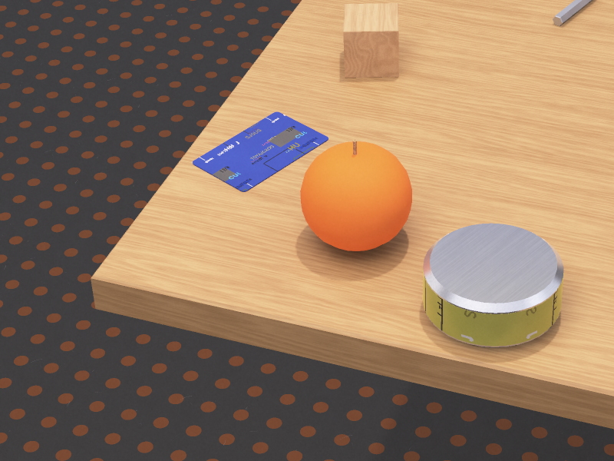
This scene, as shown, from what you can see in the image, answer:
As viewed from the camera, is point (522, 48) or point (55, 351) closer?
point (522, 48)

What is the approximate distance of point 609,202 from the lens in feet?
3.495

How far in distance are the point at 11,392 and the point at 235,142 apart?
1278mm

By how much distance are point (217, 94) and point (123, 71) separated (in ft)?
0.661

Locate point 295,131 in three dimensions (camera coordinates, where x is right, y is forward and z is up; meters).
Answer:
(-0.009, 1.145, 0.071)

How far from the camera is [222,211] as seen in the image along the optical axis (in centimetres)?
107.5

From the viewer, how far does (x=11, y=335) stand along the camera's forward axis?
95.30 inches

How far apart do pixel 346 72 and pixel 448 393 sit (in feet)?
3.784

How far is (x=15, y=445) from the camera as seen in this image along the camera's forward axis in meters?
2.235

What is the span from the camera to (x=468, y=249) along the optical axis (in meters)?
0.976

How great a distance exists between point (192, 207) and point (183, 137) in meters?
1.756

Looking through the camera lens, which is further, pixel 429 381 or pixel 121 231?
pixel 121 231

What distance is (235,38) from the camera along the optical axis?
3086 millimetres

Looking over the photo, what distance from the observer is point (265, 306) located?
0.996 meters

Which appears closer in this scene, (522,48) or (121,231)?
(522,48)

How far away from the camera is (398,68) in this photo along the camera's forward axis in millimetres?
1194

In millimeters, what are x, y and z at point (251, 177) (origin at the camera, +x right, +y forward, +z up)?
(-39, 1104, 37)
